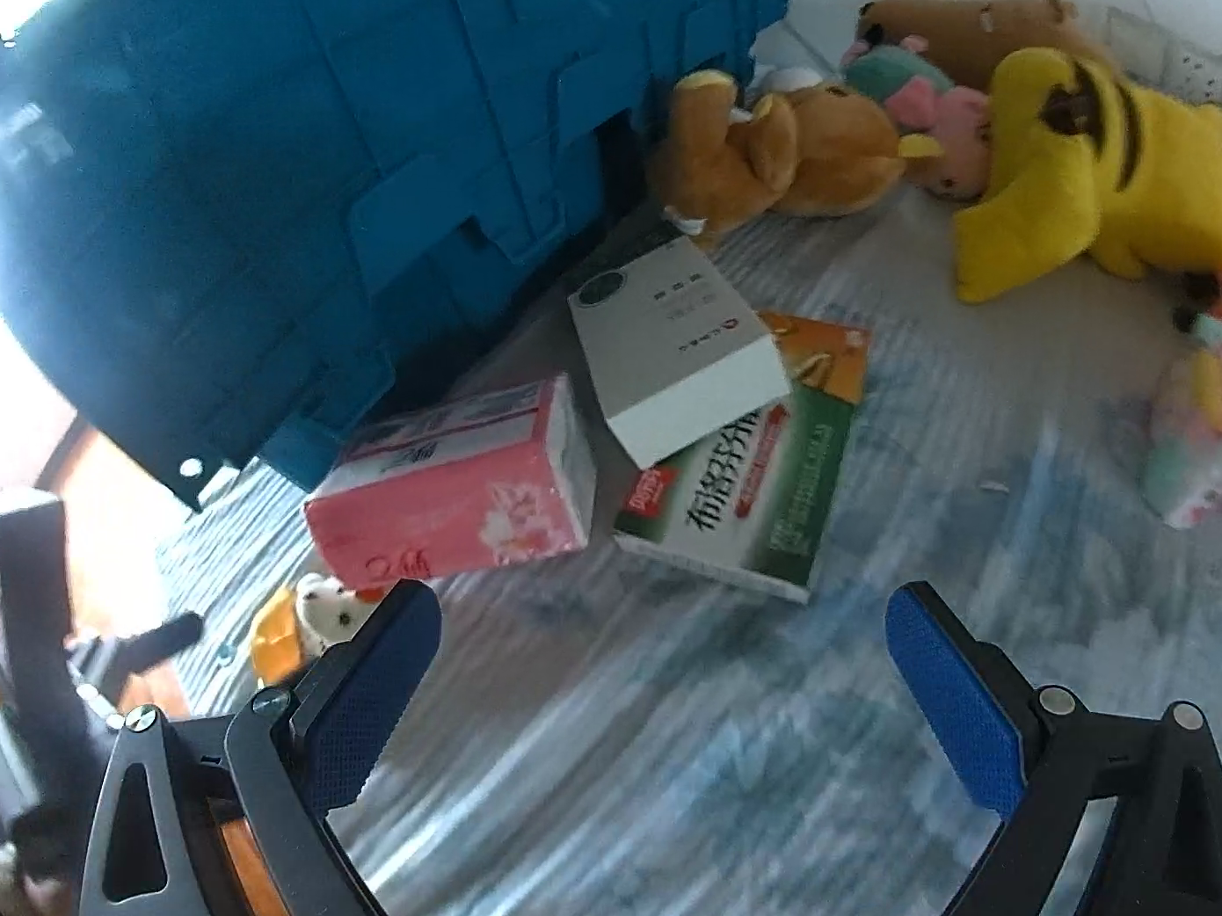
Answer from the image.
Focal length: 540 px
When a scanner sweeps this picture from top to bottom, does it reach the pink tissue pack at pixel x=491, y=478 later than the yellow plush toy at pixel x=1072, y=192? -> yes
Which side of the frame should the arm head for if it wants to avoid the yellow plush toy at pixel x=1072, y=192: right or left? -> left
If the image were flipped horizontally, which would be further left, the yellow plush toy at pixel x=1072, y=192 or the pink tissue pack at pixel x=491, y=478? -> the yellow plush toy
